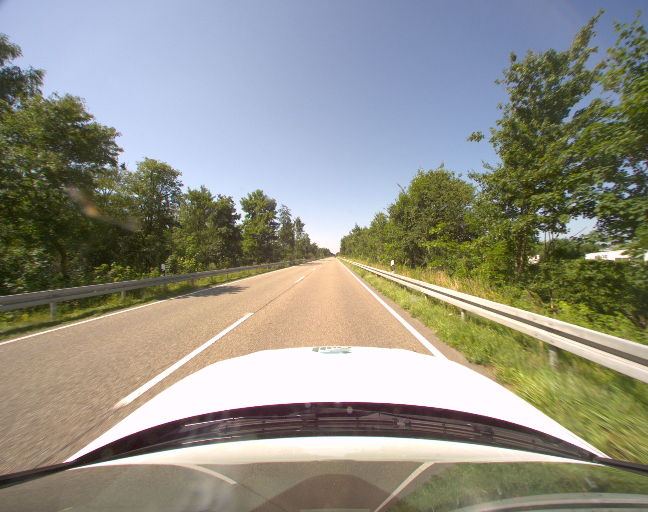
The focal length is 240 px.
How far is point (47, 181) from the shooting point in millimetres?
9132

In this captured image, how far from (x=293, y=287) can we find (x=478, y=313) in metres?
8.97

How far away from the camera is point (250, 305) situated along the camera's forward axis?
757 centimetres

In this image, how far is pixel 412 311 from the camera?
6.02m

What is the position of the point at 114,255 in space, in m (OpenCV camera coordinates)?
(-26.27, 0.13, 29.80)

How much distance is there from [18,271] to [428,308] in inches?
780

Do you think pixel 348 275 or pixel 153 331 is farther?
pixel 348 275

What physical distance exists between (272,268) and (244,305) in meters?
20.8

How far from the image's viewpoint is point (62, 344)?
14.3ft

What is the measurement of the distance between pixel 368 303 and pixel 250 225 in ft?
149

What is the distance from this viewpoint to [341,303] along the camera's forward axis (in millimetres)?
7829

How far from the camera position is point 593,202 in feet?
21.4

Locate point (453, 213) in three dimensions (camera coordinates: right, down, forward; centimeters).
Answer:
(976, -319, 1898)

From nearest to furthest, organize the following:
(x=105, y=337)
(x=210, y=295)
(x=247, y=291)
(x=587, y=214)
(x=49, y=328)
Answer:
(x=105, y=337), (x=49, y=328), (x=587, y=214), (x=210, y=295), (x=247, y=291)

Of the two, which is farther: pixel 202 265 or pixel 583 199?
pixel 202 265

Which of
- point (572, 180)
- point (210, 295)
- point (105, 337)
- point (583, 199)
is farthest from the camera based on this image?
point (210, 295)

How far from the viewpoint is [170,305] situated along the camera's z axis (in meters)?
7.82

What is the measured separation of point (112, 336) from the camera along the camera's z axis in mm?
4764

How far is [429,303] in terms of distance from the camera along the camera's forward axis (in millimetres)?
6367

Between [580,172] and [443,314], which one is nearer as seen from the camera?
[443,314]

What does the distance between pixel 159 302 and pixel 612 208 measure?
13.7 metres

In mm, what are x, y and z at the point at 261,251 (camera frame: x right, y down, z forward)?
(-11267, -501, 40535)

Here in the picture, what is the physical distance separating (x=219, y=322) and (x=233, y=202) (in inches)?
1143
